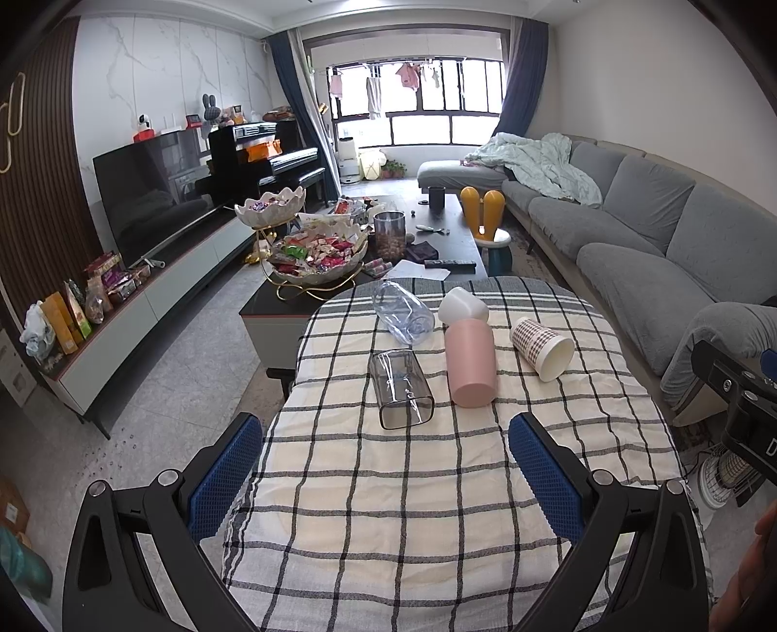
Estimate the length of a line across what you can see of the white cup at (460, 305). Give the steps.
Real span ≈ 7.6 cm
Endpoints: (438, 308), (484, 302)
Span in the image = √((484 - 438)² + (308 - 302)²) = 46 px
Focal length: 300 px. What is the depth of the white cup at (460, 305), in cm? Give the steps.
Distance from the camera = focal length × real span / span in the image = 300 × 7.6 / 46 = 49.6 cm
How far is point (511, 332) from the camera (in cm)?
44.4
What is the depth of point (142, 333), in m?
1.12
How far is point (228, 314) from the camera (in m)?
1.54
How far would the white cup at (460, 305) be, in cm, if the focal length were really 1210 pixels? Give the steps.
Distance from the camera = focal length × real span / span in the image = 1210 × 7.6 / 46 = 199.9 cm
